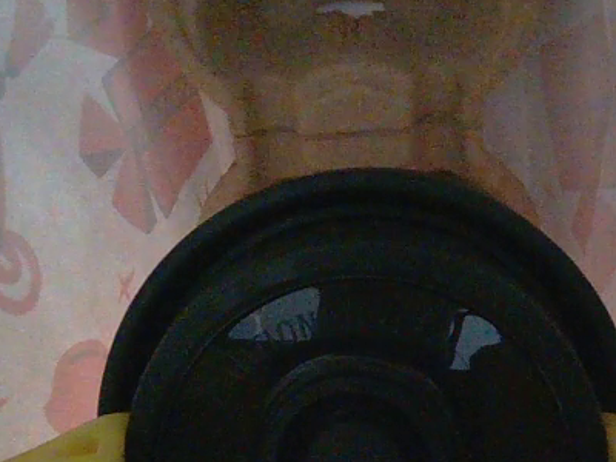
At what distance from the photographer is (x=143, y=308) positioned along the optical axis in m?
0.09

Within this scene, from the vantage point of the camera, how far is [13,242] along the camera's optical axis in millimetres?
122

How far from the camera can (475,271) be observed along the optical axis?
0.07 metres

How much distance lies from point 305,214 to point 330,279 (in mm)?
13

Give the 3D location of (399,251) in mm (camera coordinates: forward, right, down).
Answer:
(73, 11, 3)

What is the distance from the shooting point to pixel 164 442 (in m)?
0.08

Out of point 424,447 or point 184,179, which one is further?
point 184,179

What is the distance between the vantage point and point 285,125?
6.78 inches

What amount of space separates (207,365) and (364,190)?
31 mm

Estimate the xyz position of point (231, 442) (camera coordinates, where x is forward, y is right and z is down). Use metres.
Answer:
(0.079, -0.010, 0.028)

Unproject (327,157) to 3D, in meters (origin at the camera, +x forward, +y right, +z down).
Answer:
(0.172, 0.006, -0.021)

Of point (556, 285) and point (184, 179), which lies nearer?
point (556, 285)

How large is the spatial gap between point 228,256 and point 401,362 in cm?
2.8

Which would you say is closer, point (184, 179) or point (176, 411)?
point (176, 411)

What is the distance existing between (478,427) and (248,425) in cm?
3.0

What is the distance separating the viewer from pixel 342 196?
83 mm

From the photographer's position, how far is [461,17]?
0.17 meters

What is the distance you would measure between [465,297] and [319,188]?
25mm

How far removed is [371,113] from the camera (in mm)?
167

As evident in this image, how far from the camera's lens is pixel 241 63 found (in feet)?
0.56

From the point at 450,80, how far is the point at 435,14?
0.065 ft
